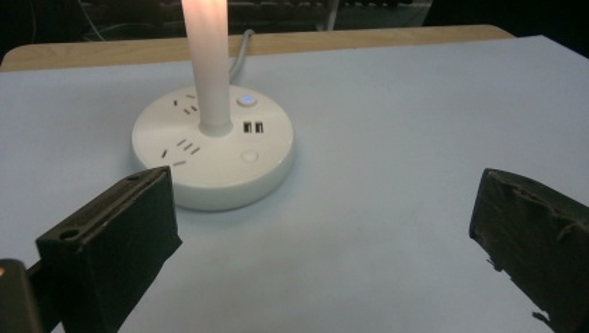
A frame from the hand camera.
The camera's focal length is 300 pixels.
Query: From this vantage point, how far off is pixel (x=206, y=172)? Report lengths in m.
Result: Roughly 0.193 meters from the viewpoint.
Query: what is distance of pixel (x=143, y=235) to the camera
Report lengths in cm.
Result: Its depth is about 7.4 centimeters.
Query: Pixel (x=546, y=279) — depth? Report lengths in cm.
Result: I'd estimate 6.6 centimeters.
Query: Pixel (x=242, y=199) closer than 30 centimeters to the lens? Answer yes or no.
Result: yes
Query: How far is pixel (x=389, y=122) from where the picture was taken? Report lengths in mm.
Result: 305 millimeters.
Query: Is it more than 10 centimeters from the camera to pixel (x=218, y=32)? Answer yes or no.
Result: yes
